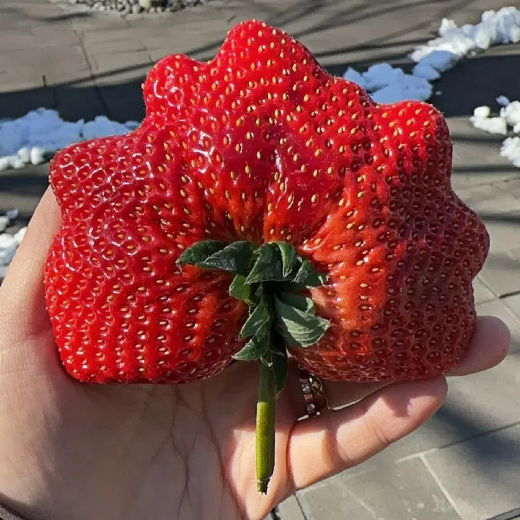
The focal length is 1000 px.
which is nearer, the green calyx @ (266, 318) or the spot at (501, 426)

The green calyx @ (266, 318).

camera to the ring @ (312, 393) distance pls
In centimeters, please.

The ring @ (312, 393) sits about 34.4 centimeters away.

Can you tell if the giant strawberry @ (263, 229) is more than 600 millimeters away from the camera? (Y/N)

N

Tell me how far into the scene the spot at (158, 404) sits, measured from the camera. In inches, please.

It's about 13.3 inches away.

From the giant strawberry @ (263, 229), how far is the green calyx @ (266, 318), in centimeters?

Best guess: 2.5 centimeters.

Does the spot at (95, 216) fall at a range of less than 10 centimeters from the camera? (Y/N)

N

